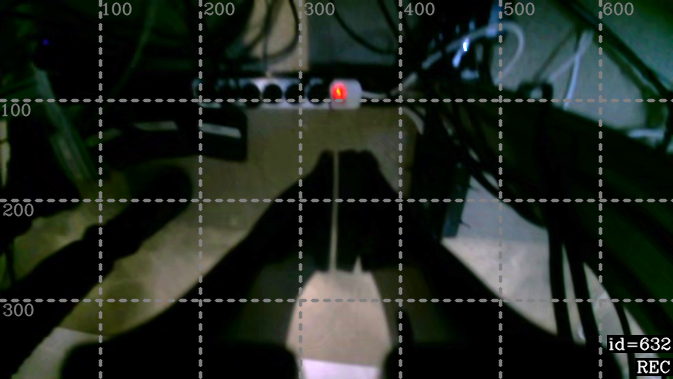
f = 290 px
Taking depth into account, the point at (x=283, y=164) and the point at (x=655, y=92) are 36 centimetres apart.
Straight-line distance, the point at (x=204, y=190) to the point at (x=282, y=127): 12 centimetres.
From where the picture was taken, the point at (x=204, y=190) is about 32 centimetres away.
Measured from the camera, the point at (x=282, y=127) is 28 centimetres away.
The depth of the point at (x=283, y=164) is 30 centimetres.
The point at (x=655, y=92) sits 25 centimetres from the camera.
